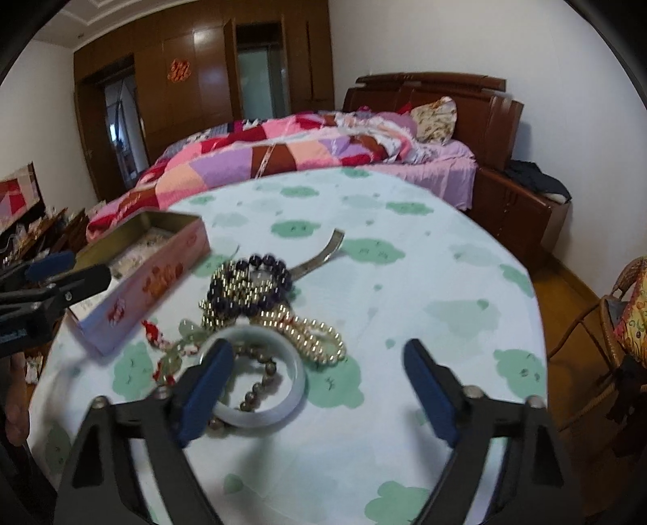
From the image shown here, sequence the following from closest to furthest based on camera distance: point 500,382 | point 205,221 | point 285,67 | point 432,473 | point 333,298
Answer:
point 432,473, point 500,382, point 333,298, point 205,221, point 285,67

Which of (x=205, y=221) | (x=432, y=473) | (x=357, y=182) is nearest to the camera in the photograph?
(x=432, y=473)

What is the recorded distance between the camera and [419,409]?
0.422ft

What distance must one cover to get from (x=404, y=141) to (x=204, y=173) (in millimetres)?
929

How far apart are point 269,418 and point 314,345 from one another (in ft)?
0.202

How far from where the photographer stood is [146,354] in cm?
17.4

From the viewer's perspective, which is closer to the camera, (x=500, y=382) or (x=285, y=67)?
(x=500, y=382)

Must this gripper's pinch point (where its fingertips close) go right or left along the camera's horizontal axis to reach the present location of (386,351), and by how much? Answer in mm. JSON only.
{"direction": "right", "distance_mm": 50}

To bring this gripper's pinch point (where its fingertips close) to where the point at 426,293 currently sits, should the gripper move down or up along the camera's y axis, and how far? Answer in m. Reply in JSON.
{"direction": "up", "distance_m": 0.020}

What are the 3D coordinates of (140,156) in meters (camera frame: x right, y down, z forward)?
(-3.228, -2.204, 3.320)

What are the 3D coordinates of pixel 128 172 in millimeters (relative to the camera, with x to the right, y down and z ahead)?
(-3297, -1817, 3162)

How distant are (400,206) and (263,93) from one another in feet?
13.307

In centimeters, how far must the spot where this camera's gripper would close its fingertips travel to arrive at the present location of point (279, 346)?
4.5

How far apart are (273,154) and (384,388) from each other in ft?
3.168

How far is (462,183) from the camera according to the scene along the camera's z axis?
1119 millimetres

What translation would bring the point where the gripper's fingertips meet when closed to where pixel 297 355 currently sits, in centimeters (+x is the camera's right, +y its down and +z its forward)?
(-1.3, 1.7, 2.9)

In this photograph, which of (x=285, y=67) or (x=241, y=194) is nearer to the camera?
(x=241, y=194)

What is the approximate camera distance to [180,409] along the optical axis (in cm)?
6.1

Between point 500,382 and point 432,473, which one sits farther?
point 500,382

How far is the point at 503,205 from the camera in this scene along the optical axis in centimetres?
100.4

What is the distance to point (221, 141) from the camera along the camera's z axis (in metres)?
1.011

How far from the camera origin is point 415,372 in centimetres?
9.3

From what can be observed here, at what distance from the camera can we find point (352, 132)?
115.3 centimetres

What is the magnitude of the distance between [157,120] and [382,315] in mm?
3482

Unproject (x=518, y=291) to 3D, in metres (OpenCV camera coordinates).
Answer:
(0.201, 0.016, 0.184)

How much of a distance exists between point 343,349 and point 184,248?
0.207 m

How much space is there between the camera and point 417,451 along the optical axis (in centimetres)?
10.6
